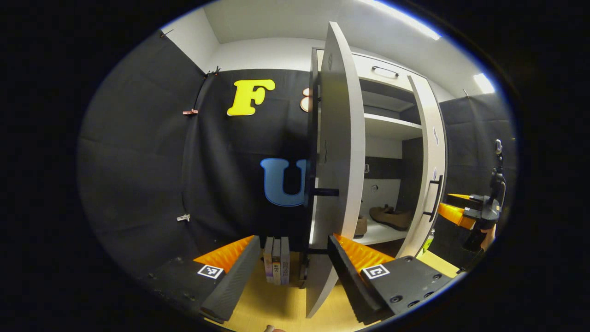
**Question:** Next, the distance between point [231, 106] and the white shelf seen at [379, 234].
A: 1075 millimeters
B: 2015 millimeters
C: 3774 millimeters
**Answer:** A

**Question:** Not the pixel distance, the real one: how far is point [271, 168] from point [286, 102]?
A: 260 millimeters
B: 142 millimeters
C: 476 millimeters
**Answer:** C

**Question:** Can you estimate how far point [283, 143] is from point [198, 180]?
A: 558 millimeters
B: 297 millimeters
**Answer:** A

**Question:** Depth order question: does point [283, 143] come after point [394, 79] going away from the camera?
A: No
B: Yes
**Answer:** B

